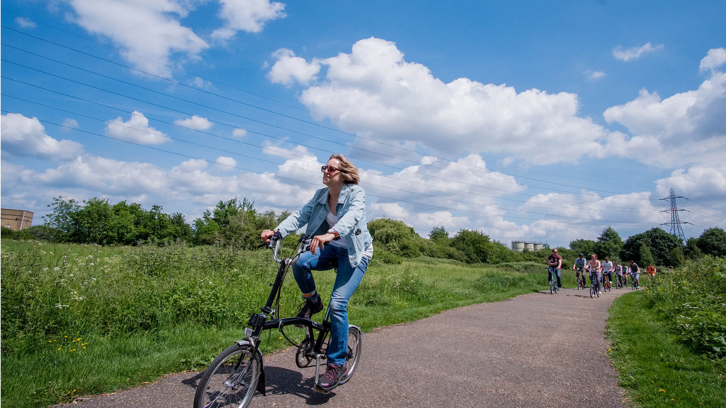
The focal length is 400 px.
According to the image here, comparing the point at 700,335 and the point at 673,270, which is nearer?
the point at 700,335

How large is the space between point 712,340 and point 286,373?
21.1 ft

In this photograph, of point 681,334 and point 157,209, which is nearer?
point 681,334

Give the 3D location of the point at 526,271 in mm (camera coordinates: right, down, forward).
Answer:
(14772, 6097, 36281)

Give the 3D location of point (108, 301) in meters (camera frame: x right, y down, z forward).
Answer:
(-3.80, 1.46, 6.00)

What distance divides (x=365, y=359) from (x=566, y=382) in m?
2.36

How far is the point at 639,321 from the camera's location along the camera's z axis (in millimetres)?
9148

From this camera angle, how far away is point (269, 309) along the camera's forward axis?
3.38 meters

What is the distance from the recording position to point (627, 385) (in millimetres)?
4488

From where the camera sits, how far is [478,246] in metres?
64.9

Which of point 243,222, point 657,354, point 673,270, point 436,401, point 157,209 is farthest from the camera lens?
point 157,209

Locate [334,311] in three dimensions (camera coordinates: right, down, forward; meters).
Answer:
(-0.27, 1.03, 3.84)

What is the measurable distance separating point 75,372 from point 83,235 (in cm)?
5534

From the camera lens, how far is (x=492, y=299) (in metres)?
13.3

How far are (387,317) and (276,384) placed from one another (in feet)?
14.1

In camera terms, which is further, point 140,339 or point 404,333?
point 404,333

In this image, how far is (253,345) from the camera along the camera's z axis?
3.17 meters

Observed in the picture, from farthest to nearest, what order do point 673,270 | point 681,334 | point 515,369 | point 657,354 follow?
point 673,270, point 681,334, point 657,354, point 515,369

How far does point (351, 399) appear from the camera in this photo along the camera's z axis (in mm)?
3734

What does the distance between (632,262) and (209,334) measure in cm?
2937

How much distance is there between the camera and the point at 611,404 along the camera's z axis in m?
3.92

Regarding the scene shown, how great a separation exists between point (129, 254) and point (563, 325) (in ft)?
31.3

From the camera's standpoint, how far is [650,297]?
45.9 ft
